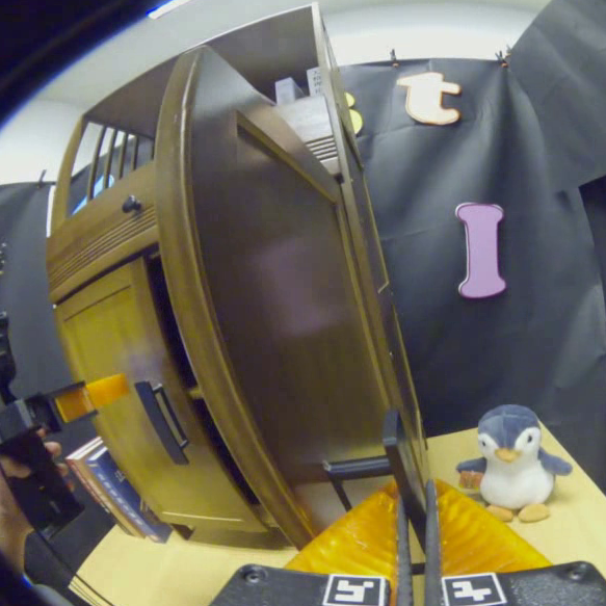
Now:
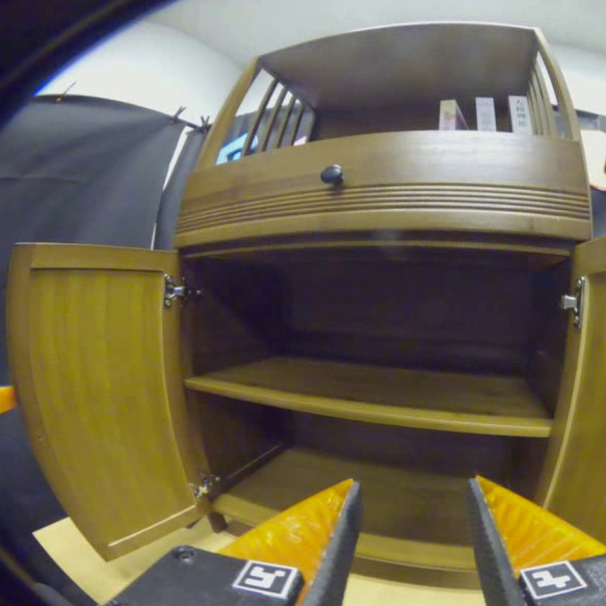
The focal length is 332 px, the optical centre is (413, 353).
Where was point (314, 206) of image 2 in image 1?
[125, 233]
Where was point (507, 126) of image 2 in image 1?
[309, 96]
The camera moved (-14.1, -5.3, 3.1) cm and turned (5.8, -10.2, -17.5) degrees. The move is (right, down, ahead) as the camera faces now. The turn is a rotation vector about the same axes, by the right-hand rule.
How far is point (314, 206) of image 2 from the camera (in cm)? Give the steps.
Same point in image 1: (125, 233)
Lens distortion: too large to triangulate
Depth ≈ 32.8 cm
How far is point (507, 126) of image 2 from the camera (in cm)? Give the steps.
Same point in image 1: (309, 96)
Lens distortion: too large to triangulate
Depth ≈ 52.4 cm
